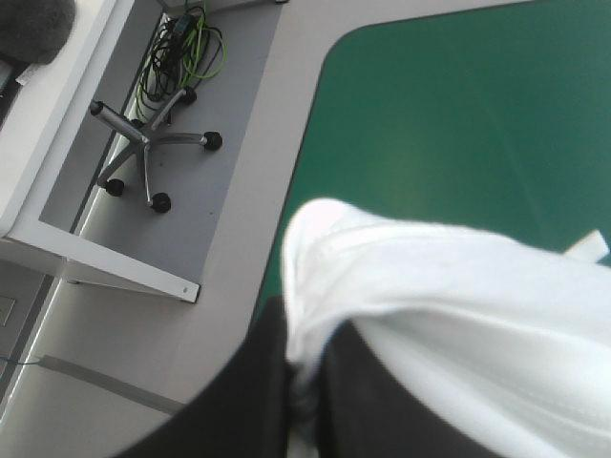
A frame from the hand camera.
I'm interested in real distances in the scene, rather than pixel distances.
For the log: distance between pixel (146, 96) and pixel (223, 185)?
Roughly 58.4 centimeters.
For the log: distance between pixel (503, 15) and pixel (364, 191)?
Roughly 14.8 centimeters.
For the log: distance between pixel (305, 319) and pixel (135, 301)?
Roughly 123.8 centimeters.
Could you estimate how far pixel (135, 301) is from the camera?
124.1 centimeters from the camera.
what is distance of pixel (223, 185) to the camera
Approximately 126.8 centimeters.
